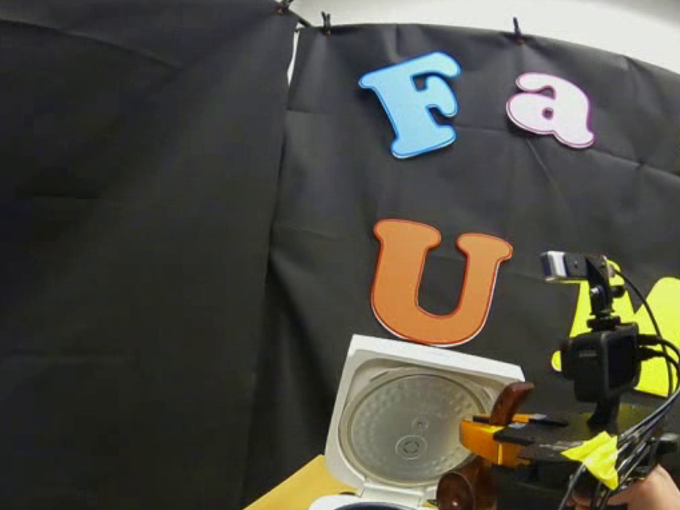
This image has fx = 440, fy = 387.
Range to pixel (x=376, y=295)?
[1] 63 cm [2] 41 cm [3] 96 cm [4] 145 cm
3

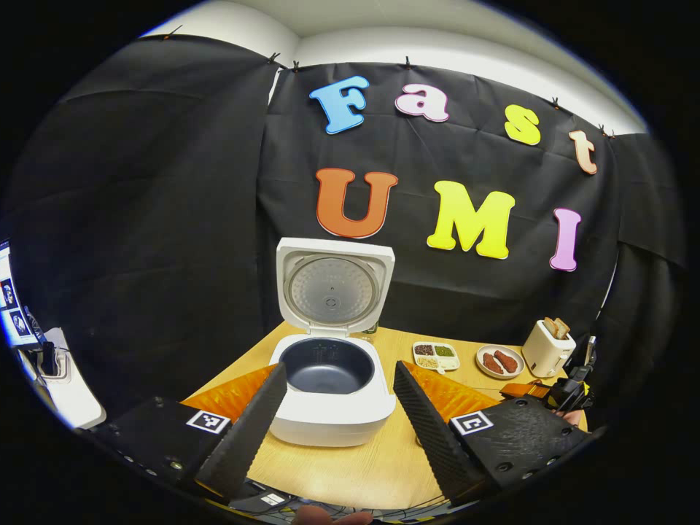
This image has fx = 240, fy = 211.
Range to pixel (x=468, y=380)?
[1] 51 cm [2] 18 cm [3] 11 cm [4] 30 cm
1

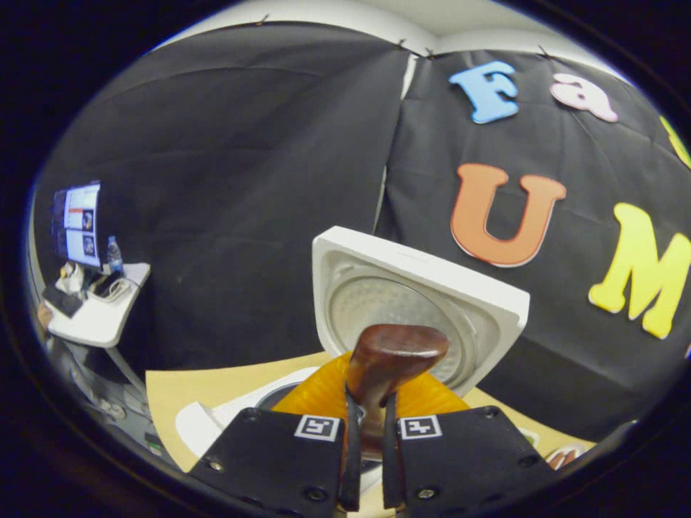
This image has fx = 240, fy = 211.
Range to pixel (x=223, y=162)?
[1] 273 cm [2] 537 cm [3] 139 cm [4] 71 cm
4

